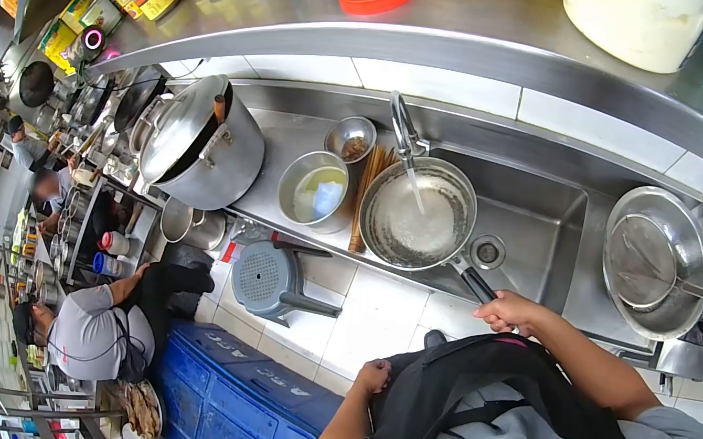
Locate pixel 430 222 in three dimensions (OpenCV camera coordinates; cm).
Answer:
(19.0, 0.8, 76.7)

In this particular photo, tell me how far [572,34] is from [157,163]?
0.851m

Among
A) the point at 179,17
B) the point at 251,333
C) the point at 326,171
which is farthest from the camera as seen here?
the point at 251,333

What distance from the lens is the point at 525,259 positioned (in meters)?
0.904

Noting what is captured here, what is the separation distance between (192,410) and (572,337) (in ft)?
4.761

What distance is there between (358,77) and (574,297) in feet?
2.549

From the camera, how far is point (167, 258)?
2009mm

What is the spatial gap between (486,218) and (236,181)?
811mm

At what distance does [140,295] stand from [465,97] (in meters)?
1.572

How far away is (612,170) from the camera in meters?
0.570

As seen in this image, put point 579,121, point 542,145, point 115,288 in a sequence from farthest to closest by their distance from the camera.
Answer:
point 115,288, point 542,145, point 579,121

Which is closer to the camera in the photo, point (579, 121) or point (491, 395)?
point (491, 395)

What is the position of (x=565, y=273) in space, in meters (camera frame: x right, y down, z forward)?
(0.640, 0.165, 0.810)

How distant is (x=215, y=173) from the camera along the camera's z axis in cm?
82.9

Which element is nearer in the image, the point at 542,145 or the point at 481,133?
the point at 542,145

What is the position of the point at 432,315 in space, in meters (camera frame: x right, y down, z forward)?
(0.378, 0.459, 1.458)

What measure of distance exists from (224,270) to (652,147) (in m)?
2.109

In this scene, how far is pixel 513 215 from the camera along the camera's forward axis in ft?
3.176

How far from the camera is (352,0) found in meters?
0.223

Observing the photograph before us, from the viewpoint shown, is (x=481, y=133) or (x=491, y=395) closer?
(x=491, y=395)

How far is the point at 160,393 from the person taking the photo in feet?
3.781

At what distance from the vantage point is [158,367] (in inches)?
47.27

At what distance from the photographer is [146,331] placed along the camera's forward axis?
1.135 meters
